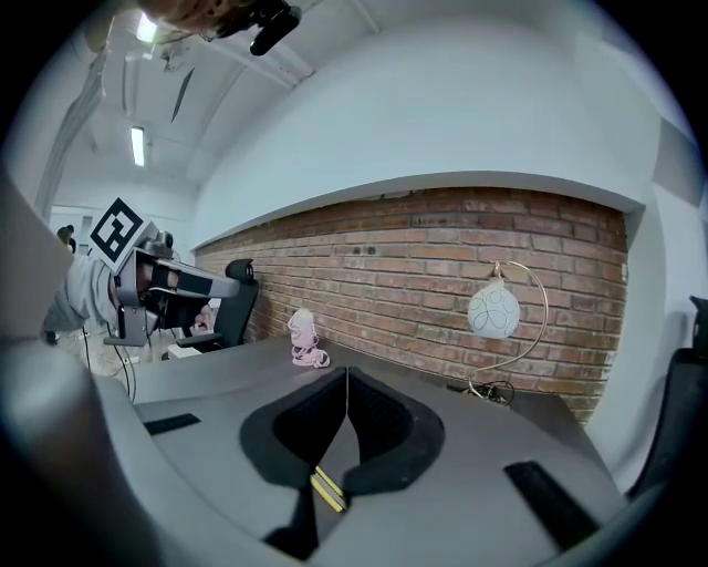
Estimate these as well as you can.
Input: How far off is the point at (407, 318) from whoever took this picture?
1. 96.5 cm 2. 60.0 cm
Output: 2
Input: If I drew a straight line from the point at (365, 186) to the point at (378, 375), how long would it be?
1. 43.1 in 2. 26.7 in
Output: 2
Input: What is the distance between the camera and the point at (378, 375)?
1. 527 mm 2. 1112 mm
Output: 1
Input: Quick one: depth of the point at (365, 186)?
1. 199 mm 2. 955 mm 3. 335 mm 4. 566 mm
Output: 4
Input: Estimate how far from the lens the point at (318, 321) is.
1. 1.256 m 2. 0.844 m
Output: 2
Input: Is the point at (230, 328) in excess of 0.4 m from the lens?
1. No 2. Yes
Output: 2
